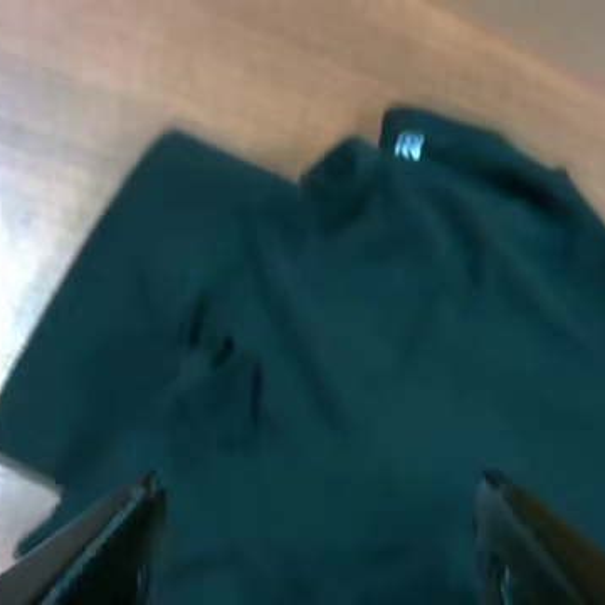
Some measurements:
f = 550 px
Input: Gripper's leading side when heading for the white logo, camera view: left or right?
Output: Right
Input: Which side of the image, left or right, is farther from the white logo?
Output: Left
